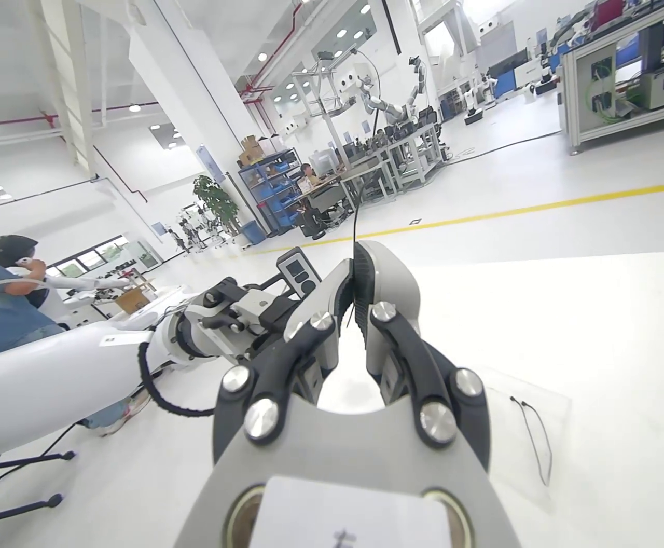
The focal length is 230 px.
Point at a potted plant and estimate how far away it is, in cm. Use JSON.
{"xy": [206, 189], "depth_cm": 493.2}
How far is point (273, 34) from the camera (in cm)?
540.4
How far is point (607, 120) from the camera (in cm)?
220.5
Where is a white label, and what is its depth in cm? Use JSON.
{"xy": [301, 512], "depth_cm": 4.4}
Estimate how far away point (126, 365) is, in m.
0.216
